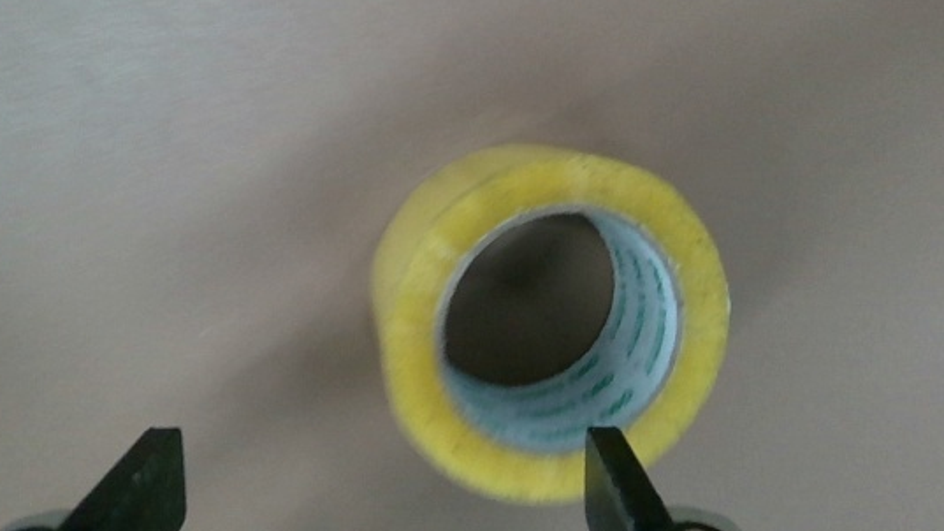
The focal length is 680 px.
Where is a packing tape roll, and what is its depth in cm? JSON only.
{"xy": [507, 442], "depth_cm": 19.9}
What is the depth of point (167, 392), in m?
0.232
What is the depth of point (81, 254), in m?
0.221
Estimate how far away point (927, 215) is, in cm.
27.5
